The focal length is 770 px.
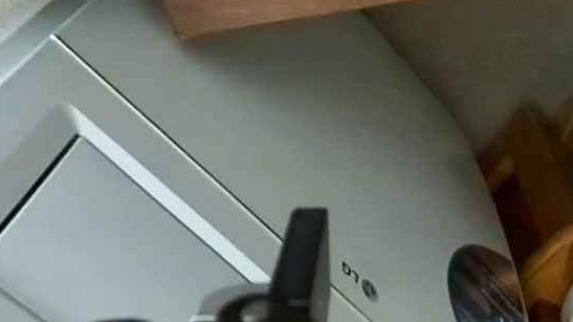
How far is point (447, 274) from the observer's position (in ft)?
2.08

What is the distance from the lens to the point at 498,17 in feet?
2.88

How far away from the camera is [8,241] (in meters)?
0.31

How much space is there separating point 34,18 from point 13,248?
0.457 feet

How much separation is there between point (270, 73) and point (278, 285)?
1.477ft

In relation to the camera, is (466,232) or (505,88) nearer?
(466,232)

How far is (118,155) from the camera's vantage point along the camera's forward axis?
386mm

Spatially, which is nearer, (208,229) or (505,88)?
(208,229)

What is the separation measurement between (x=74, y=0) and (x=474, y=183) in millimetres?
559

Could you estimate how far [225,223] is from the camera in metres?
0.42

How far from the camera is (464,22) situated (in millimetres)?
881

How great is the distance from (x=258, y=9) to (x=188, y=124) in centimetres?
7.6

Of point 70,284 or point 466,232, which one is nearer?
point 70,284

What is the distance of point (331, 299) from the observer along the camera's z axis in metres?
0.46

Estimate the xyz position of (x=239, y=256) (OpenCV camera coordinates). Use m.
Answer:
(-0.024, 0.050, 0.413)

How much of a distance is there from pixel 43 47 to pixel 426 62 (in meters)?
0.60

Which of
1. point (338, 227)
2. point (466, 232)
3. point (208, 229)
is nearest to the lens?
point (208, 229)

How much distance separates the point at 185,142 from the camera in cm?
43.3

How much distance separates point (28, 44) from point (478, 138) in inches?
26.55

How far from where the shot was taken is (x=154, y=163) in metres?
0.40

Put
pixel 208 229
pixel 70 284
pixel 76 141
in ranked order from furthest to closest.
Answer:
pixel 208 229
pixel 76 141
pixel 70 284

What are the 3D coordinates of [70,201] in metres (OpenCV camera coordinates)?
(-0.091, 0.017, 0.347)

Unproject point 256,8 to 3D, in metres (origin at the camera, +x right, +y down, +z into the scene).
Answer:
(-0.016, -0.086, 0.440)
